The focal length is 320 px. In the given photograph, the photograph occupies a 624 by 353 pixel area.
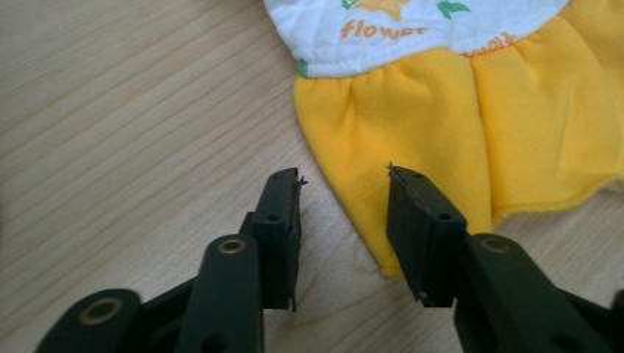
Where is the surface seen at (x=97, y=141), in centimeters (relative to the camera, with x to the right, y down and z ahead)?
(-8.4, -1.3, 12.6)

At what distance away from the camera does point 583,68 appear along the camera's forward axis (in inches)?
4.84

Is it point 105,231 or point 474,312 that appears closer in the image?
point 474,312

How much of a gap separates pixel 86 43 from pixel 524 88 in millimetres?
188

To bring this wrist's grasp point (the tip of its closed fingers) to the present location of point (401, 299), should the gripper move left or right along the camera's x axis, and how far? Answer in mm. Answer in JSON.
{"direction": "right", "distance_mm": 19}

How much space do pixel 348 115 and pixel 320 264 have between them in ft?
0.166

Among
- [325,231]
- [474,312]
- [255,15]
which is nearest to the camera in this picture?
[474,312]

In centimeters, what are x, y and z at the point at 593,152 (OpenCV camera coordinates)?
(10.3, -0.9, 11.4)

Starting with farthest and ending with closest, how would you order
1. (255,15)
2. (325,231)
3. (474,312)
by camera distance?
(255,15) > (325,231) > (474,312)

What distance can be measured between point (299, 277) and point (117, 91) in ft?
0.355

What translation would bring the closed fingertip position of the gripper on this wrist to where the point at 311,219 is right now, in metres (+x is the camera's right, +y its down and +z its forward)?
(-0.010, 0.009, 0.000)

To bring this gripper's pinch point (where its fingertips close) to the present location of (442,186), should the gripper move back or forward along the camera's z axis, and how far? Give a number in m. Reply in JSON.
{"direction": "back", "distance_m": 0.020}

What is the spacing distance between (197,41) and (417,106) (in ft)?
0.336

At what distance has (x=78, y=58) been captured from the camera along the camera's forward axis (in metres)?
0.141

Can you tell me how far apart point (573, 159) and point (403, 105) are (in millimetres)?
70

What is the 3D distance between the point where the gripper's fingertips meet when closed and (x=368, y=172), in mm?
18

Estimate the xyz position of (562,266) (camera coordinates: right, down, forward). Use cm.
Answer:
(8.4, 3.0, 10.5)

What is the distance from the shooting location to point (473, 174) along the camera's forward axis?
0.091 meters

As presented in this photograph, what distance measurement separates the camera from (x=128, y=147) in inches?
4.90

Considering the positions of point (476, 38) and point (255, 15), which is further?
point (255, 15)

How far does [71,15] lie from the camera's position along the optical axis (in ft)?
0.492

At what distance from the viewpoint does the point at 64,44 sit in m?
0.143

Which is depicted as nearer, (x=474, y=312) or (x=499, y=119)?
(x=474, y=312)

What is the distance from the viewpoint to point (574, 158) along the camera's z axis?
0.377 ft

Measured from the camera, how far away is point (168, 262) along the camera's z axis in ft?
0.355

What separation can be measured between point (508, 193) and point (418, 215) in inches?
1.91

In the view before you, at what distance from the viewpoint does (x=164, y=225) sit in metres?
0.113
